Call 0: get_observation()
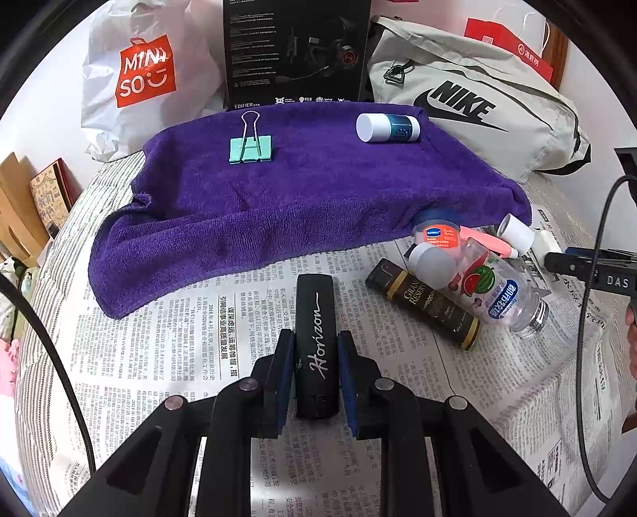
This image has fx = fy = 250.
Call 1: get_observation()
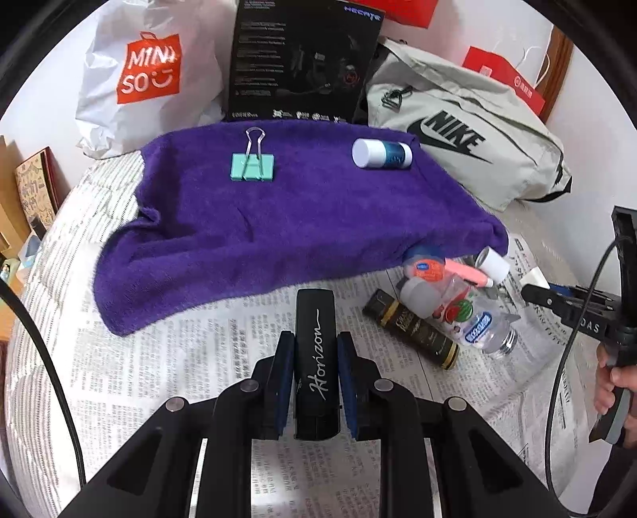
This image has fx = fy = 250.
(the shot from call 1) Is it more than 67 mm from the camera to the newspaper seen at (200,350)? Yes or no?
Yes.

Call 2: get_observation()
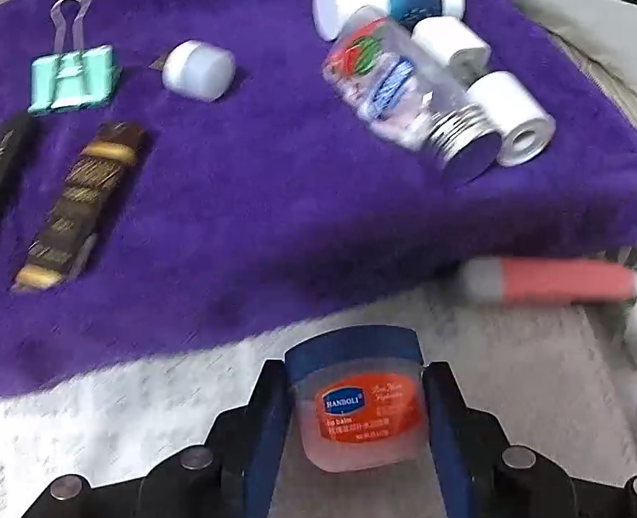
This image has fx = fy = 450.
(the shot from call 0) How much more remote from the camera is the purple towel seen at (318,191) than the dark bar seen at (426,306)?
Measured from the camera, the purple towel seen at (318,191) sits behind the dark bar seen at (426,306) by 61 mm.

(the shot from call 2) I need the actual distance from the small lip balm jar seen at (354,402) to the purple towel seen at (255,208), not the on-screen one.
Taking depth into account, the small lip balm jar seen at (354,402) and the purple towel seen at (255,208) are 79 mm apart.

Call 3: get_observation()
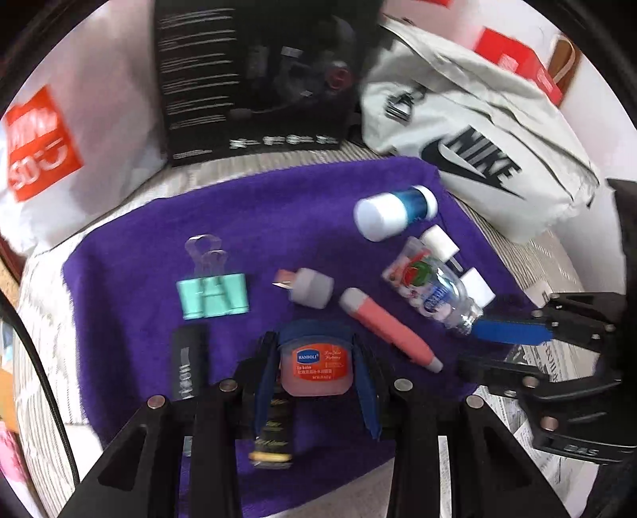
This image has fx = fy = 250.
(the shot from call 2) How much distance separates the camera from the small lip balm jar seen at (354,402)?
From where the picture was taken, the small lip balm jar seen at (354,402) is about 103 mm away.

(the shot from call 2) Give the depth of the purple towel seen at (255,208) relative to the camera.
Seen from the camera, the purple towel seen at (255,208) lies at a depth of 154 mm.

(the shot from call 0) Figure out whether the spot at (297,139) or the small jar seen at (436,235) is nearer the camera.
Checking the small jar seen at (436,235) against the spot at (297,139), the one with less depth is the small jar seen at (436,235).

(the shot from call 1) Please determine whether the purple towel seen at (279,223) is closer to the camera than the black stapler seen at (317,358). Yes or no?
No.

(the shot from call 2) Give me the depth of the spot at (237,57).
The depth of the spot at (237,57) is 200 mm.

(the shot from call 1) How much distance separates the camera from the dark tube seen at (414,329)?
The dark tube seen at (414,329) sits 154 mm from the camera.

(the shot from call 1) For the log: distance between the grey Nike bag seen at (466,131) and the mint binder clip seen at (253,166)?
The grey Nike bag seen at (466,131) and the mint binder clip seen at (253,166) sit about 313 mm from each other.

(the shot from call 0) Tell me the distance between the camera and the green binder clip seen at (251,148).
The green binder clip seen at (251,148) is at a depth of 209 mm.

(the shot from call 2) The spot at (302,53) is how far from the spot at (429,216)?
Taking depth into account, the spot at (429,216) and the spot at (302,53) are 132 mm apart.

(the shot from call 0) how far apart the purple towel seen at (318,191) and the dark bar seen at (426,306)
As the crow flies, the purple towel seen at (318,191) to the dark bar seen at (426,306) is 122 mm.

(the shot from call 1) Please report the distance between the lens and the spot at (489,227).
The z-distance from the camera to the spot at (489,227) is 205 mm.

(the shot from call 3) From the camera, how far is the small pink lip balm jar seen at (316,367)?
The distance from the camera to the small pink lip balm jar seen at (316,367) is 101 mm.

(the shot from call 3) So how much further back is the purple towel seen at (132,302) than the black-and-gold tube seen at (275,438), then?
The purple towel seen at (132,302) is farther from the camera than the black-and-gold tube seen at (275,438) by 27 mm.

